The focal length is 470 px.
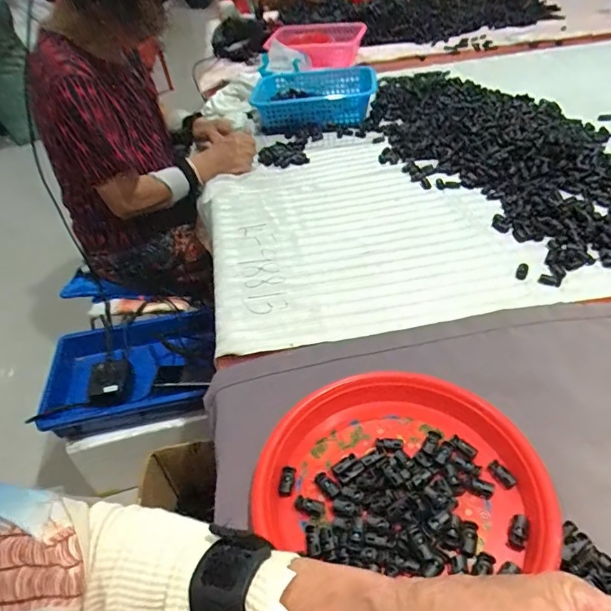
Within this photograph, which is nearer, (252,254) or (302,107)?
(252,254)

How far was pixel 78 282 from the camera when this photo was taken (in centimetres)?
108.0

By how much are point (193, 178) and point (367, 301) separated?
0.550 meters

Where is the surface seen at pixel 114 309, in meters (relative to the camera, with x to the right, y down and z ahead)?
(-0.431, 0.009, 1.059)

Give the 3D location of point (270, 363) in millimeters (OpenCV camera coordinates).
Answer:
(-43, 70, 575)

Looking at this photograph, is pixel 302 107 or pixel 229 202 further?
pixel 302 107

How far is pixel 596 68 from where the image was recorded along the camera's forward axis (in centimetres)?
124.4

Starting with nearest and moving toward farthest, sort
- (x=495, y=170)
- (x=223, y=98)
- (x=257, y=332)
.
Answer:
(x=257, y=332) < (x=495, y=170) < (x=223, y=98)

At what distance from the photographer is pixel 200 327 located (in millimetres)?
1036

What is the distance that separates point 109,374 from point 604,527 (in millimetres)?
867

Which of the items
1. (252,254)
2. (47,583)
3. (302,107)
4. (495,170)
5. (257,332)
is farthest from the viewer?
(302,107)

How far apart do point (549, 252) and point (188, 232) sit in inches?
27.15

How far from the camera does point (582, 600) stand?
0.181 m

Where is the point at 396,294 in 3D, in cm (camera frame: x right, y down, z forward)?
(12.7, -1.6, 65.9)

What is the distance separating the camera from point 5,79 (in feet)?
7.585

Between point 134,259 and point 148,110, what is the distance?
0.311 m

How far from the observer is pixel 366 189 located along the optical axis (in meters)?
0.888

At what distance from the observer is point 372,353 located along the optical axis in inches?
22.62

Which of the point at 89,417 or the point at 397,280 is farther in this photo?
the point at 89,417

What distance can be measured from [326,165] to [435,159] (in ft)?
0.732

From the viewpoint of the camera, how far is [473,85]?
45.25 inches

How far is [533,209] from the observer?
746 mm

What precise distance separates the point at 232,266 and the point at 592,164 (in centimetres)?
65.1
